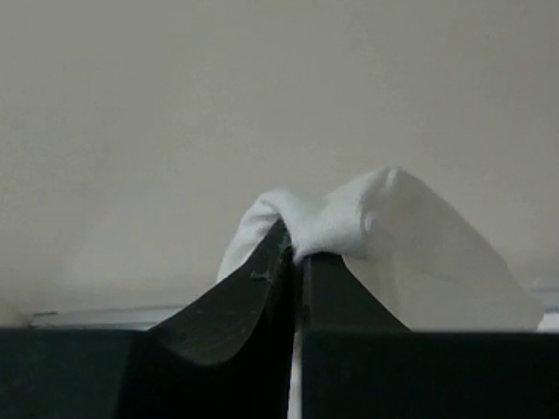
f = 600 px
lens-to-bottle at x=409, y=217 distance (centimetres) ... bottle not visible
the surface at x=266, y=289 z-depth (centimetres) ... 10
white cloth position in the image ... x=389, y=233
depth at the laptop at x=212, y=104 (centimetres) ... no laptop in this image
